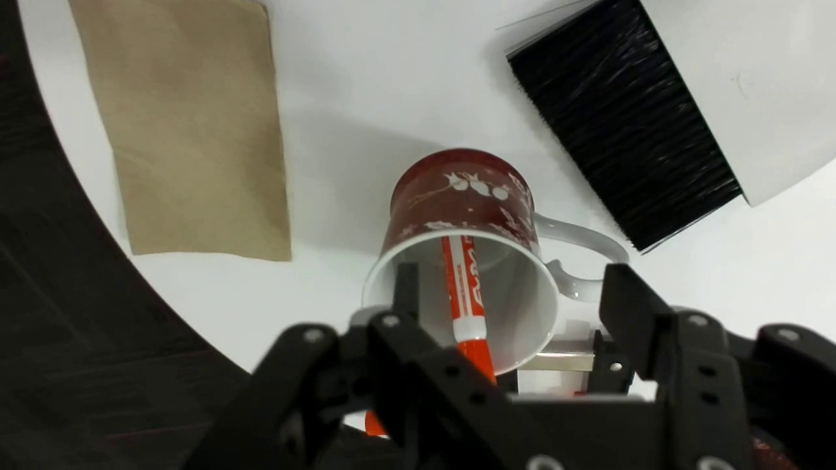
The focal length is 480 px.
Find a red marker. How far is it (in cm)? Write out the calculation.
Pixel: (465, 287)
Edges: (451, 312), (482, 307)
Size in pixels = √((482 - 451)² + (312 - 307)²) = 31 px
True size ≈ 1.6 cm
Distance = focal length × true size / size in pixels = 480 × 1.6 / 31 = 24.8 cm
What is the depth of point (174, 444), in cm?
178.3
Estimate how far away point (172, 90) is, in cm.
27.3
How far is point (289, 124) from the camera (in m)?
0.282
